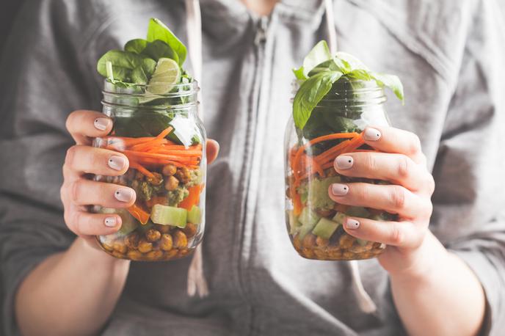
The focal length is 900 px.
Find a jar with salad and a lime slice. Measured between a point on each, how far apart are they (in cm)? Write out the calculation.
Jar with salad: pixel (154, 147), depth ≈ 62.7 cm
Lime slice: pixel (164, 77), depth ≈ 63.8 cm
Difference in the image plane ≈ 5.0 cm
Depth difference = 63.8 - 62.7 = 1.1 cm
Total distance = sqrt(difference in the image plane^2 + depth difference^2) = sqrt(5.0^2 + 1.1^2) = 5.1 cm
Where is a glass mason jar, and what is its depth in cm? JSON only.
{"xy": [321, 174], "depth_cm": 64.3}
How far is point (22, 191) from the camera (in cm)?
85.8
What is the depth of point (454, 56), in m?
0.828
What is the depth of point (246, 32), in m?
0.835
